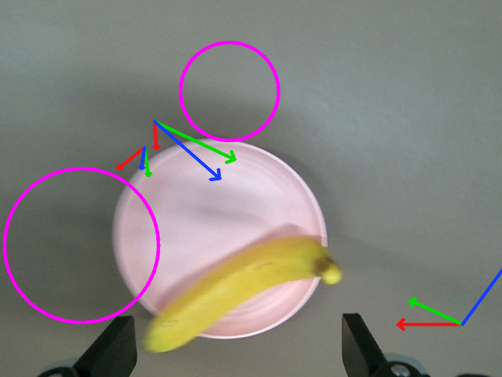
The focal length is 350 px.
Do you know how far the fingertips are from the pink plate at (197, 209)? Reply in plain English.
Distance is 18.3 cm.
